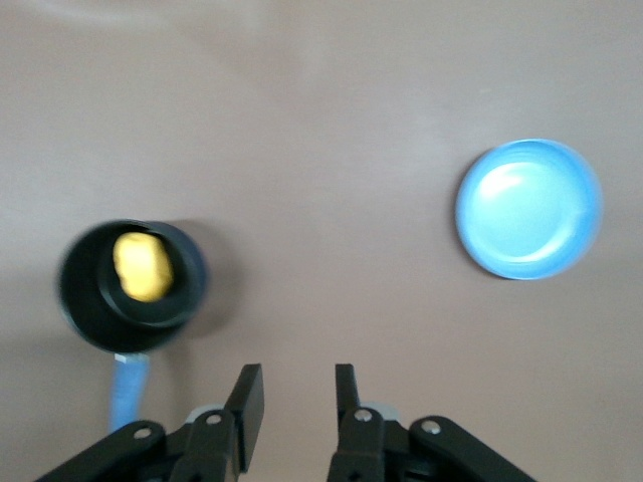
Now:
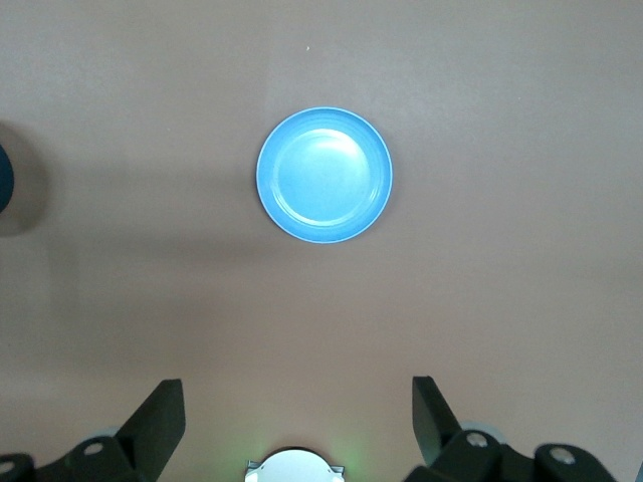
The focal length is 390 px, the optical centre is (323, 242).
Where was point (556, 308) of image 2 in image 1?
out of view
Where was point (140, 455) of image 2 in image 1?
on the gripper
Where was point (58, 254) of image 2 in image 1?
[256, 347]
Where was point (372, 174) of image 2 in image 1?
[571, 196]
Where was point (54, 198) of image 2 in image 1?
[249, 287]
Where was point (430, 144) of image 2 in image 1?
[621, 155]
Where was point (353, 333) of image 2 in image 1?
[578, 373]
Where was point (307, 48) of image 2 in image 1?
[486, 90]
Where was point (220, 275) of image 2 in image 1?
[428, 336]
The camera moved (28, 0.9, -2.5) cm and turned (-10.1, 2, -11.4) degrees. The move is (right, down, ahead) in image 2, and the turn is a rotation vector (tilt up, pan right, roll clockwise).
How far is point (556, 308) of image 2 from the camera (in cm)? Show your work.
In image 1: out of view, so can't triangulate
Depth by eye ≈ 65.1 cm
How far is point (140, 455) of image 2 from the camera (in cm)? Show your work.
In image 1: it moves with the camera, so can't triangulate
Depth by eye ≈ 11.4 cm
